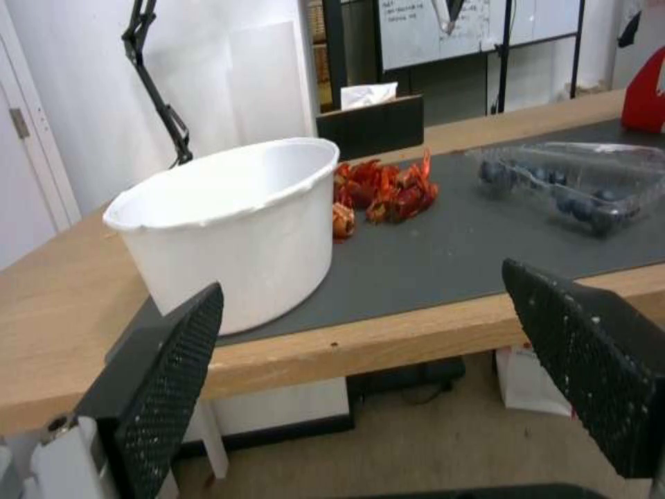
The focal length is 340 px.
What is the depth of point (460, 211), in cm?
42.9
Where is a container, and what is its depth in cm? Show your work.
Pixel: (260, 240)
Endpoints: (141, 273), (331, 205)
Apparent size = sqrt((331 - 141)^2 + (273 - 205)^2) = 202 px
True size ≈ 17.3 cm
Distance from the camera = focal length * true size / apparent size = 340 * 17.3 / 202 = 29.1 cm
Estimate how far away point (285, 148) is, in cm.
43.7
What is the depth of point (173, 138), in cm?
71.8
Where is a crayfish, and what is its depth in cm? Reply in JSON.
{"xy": [391, 195], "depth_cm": 44.4}
